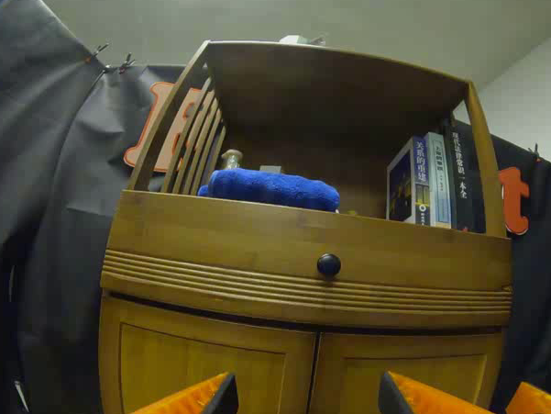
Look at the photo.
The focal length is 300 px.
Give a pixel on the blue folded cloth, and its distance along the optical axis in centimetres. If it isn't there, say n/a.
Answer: (272,187), 37.4 cm
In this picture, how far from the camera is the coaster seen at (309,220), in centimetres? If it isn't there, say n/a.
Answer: n/a
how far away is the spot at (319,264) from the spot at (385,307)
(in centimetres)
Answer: 8.9 cm
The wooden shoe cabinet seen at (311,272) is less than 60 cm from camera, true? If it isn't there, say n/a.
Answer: yes
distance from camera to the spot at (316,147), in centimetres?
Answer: 76.4 cm
